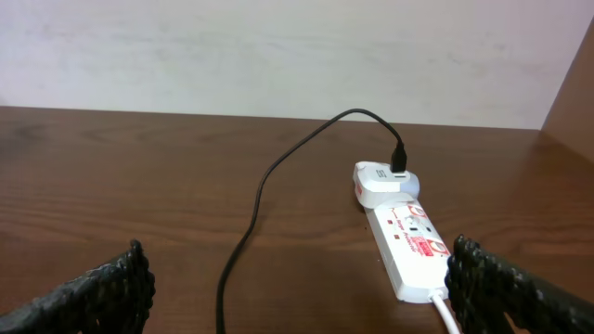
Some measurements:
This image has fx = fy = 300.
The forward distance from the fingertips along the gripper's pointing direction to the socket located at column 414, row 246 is 6.3 in.
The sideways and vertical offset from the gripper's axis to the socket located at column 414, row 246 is 4.5 in to the right and 4.7 in down.
